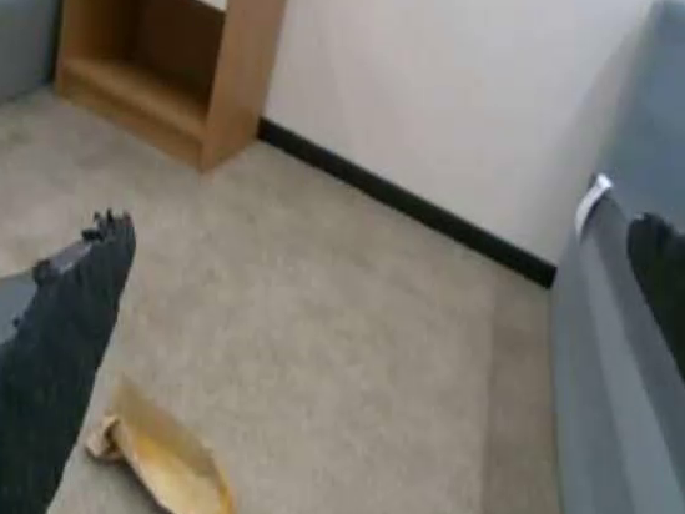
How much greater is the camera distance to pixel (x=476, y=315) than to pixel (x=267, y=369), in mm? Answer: 376 mm
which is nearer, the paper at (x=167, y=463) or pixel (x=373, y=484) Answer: The paper at (x=167, y=463)
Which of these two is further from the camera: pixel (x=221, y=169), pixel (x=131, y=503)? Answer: Pixel (x=221, y=169)
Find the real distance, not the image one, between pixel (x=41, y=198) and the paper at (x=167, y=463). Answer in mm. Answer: 561 mm
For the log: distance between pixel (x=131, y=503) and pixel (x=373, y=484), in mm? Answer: 310 mm
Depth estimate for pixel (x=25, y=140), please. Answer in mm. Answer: 1181 mm
